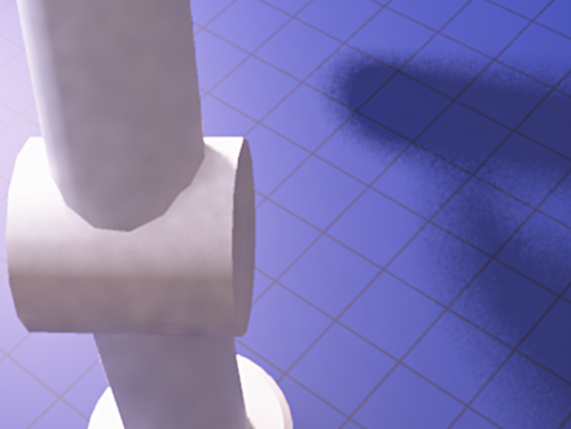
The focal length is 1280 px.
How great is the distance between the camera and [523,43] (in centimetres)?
78.5

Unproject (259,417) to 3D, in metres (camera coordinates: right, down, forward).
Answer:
(-0.012, 0.094, 0.597)

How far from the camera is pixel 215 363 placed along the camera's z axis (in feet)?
1.695

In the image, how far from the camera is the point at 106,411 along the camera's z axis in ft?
1.981

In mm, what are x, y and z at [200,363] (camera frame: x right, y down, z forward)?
(-34, 59, 507)

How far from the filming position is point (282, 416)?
0.597 m

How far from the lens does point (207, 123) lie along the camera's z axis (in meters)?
0.762

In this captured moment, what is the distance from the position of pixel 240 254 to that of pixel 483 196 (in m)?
0.283

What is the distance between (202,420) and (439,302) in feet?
0.596

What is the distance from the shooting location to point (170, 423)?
20.95 inches

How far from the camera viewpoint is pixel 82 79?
406 mm

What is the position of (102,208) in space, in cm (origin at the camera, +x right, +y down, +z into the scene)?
(-6.2, -0.2, 43.6)

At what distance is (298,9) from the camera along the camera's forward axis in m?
0.817

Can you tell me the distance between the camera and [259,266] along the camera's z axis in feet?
2.278
